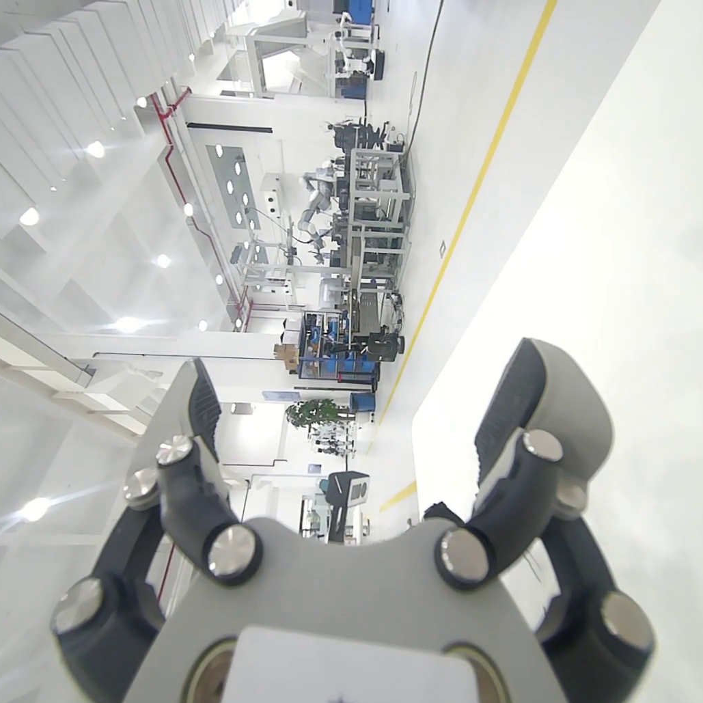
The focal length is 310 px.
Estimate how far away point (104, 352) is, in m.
5.030
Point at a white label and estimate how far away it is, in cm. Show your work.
Position in the image: (352, 665)
Edges: (227, 674), (475, 674)
Apparent span = 475 - 227 = 248 px
Actual span: about 3.5 cm
Depth = focal length * actual span / apparent span = 310 * 3.5 / 248 = 4.4 cm
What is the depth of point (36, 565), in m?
3.974
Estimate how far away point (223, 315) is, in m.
7.196
